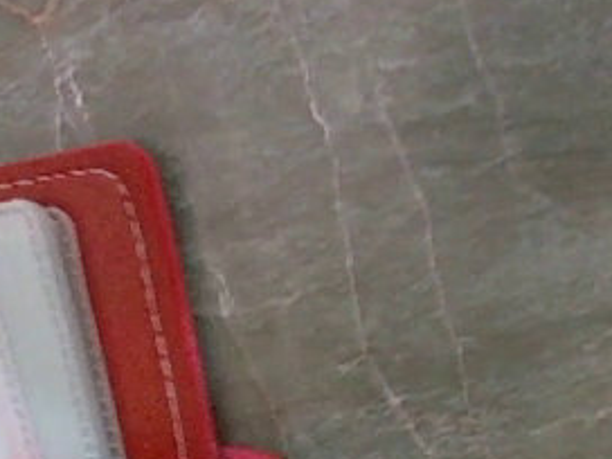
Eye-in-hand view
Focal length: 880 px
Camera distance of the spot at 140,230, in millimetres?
110 mm
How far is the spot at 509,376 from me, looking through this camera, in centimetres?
10.5 cm
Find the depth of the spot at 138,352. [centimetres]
11.0 cm
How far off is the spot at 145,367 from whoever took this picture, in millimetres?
110 mm
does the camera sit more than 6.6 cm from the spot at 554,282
yes
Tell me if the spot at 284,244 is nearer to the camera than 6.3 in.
yes
